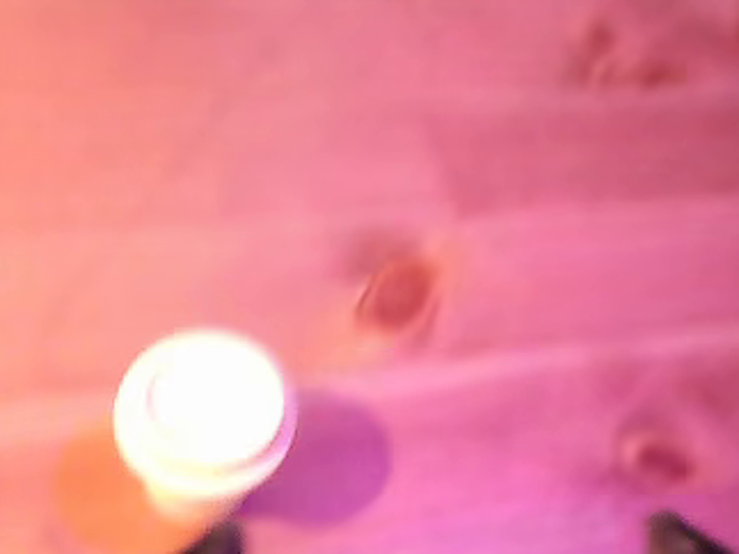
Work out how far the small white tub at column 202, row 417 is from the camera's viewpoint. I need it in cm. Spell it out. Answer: twenty-one centimetres
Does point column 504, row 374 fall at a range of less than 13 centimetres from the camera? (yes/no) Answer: no
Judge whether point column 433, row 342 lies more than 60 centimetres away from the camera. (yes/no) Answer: no
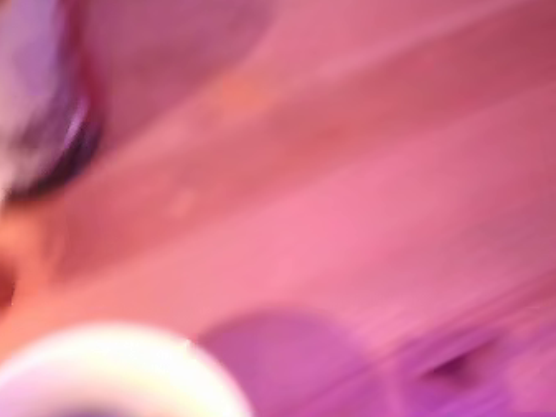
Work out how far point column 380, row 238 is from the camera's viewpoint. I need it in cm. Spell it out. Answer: thirty-one centimetres
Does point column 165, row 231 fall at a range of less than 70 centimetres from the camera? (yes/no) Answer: yes
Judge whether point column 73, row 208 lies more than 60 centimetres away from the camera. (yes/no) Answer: no
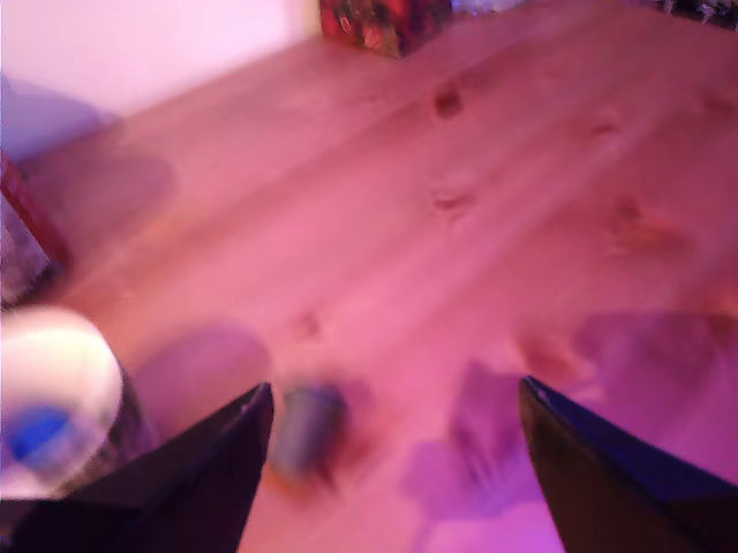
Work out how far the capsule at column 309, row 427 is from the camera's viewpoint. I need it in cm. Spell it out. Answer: twenty-seven centimetres
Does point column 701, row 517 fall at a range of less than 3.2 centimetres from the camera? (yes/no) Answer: no
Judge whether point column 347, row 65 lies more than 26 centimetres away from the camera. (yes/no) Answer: yes
